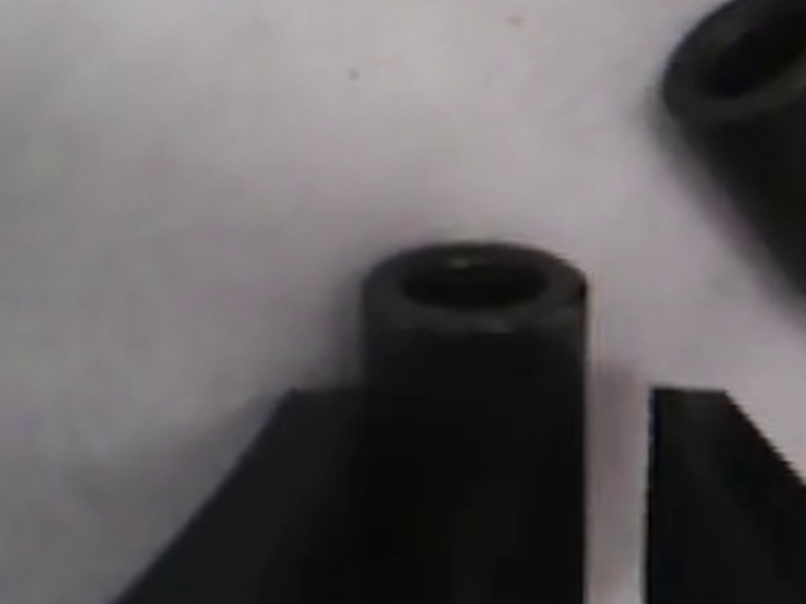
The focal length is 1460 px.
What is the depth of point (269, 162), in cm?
11.2
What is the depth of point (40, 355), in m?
0.108
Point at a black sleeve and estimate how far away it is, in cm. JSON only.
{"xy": [474, 477], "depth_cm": 10.3}
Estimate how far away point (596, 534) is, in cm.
13.6
